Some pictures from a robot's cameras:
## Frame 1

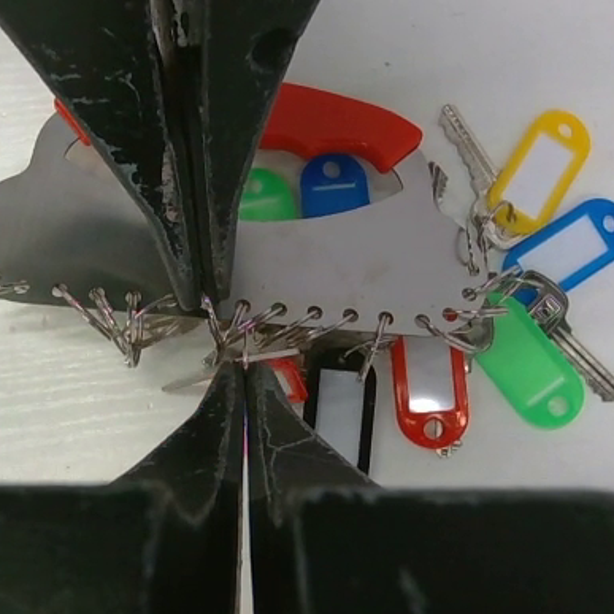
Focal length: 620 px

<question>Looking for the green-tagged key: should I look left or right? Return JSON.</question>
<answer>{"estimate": "right"}</answer>
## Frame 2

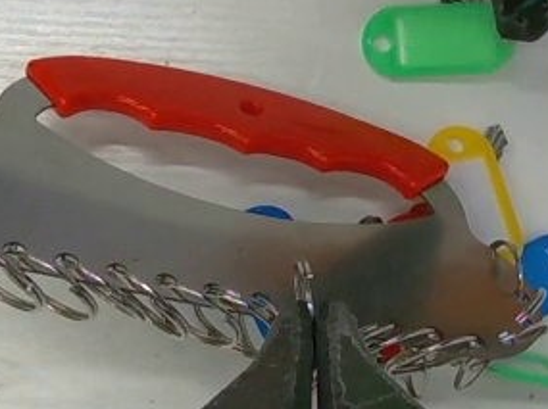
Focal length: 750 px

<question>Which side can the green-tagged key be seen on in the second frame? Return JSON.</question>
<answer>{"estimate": "right"}</answer>
